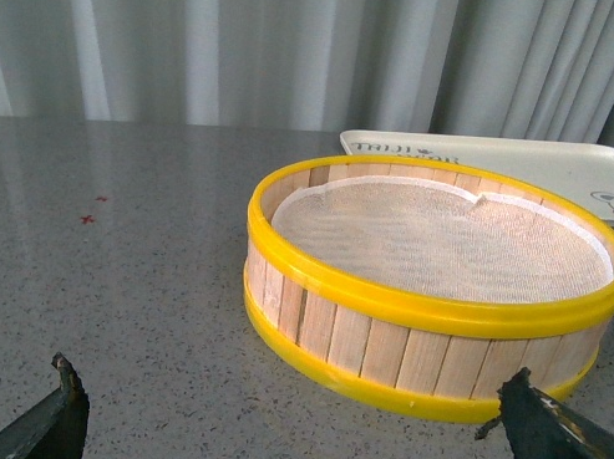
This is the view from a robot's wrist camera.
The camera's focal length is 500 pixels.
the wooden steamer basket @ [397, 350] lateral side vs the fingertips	Right.
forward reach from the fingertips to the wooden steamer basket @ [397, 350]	10 centimeters.
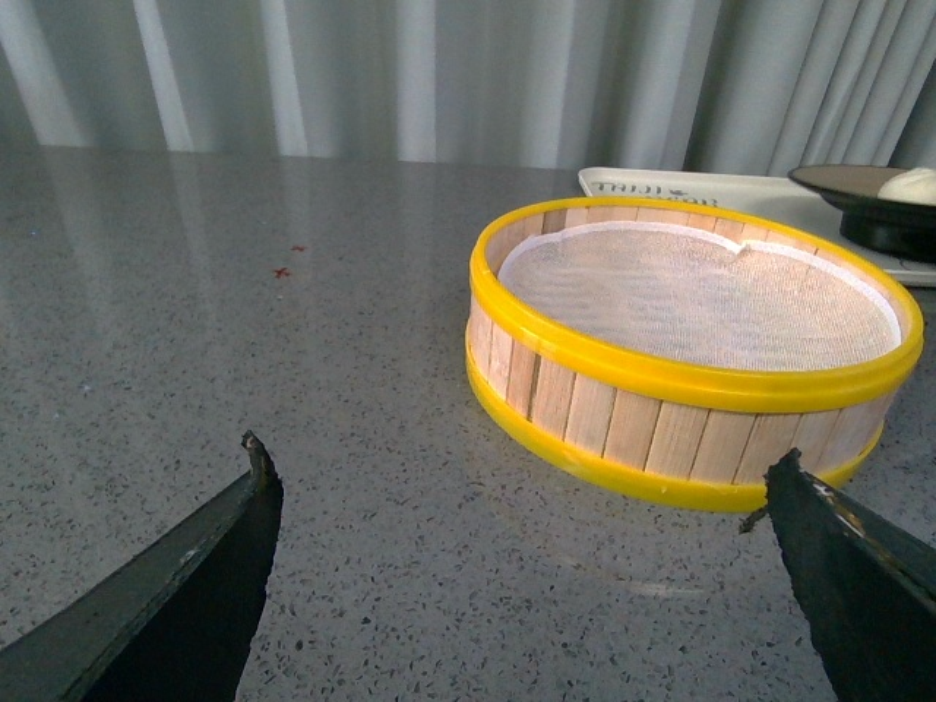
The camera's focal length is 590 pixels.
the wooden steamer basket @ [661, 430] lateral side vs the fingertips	Right.
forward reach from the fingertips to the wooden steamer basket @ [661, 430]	10 centimeters.
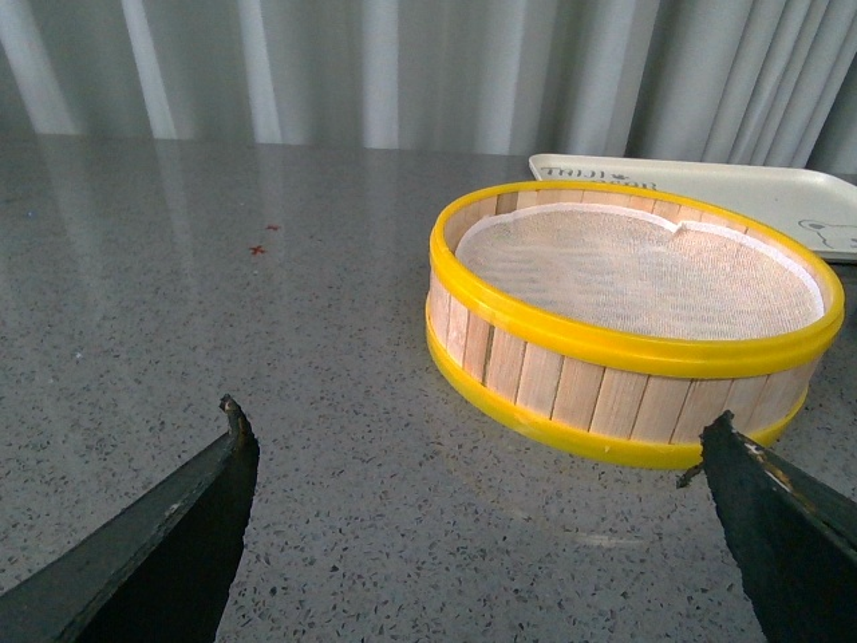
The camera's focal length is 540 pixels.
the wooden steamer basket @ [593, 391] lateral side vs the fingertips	Right.
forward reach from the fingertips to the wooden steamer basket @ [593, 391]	10 centimeters.
